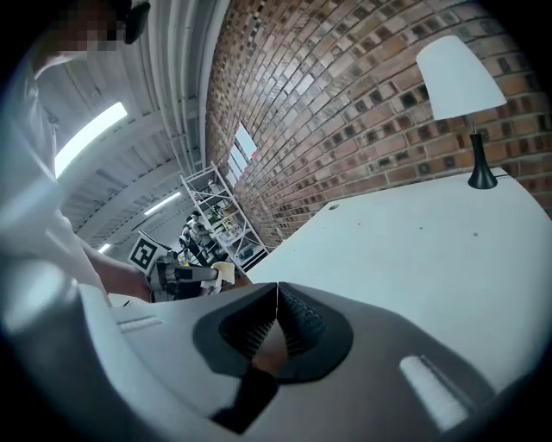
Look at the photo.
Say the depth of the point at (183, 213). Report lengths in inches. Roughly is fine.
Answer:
155 inches or so.
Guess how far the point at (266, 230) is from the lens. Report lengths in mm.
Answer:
Roughly 1896 millimeters.
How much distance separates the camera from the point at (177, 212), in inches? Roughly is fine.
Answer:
151 inches.
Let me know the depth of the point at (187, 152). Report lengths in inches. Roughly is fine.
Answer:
That's 92 inches.
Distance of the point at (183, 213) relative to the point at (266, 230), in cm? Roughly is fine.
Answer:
It's about 374 centimeters.
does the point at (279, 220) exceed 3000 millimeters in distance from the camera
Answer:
no
